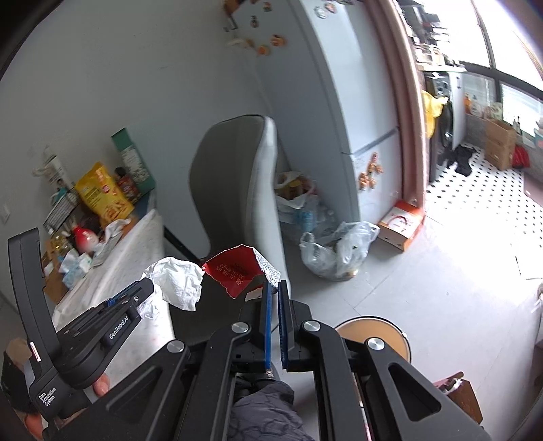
The point at (111, 160) lies at roughly 79.2 centimetres from the camera.
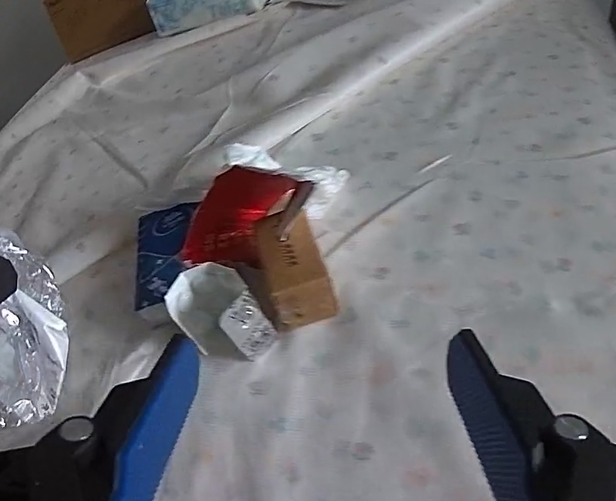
The point at (184, 244) lies at roughly 23.6 centimetres from the camera.
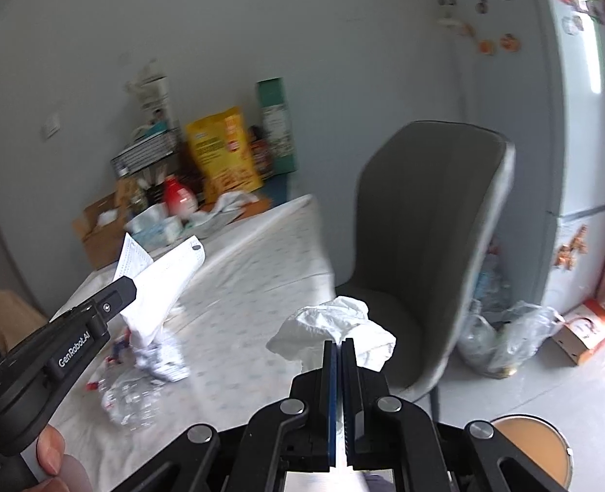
The point at (412, 199) lies at roughly 65.9 centimetres from the camera.
